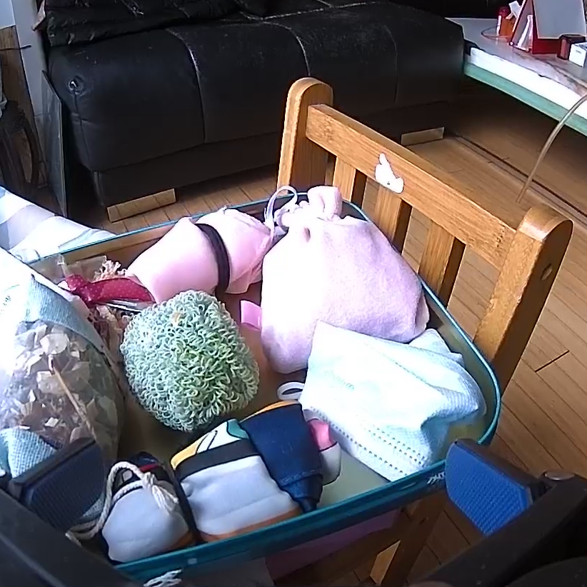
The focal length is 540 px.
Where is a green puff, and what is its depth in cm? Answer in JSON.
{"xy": [192, 372], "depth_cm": 20.8}
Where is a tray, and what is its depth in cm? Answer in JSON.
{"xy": [358, 495], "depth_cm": 18.2}
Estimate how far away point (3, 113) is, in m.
0.980
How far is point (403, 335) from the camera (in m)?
0.249
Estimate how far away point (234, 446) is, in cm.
18.2
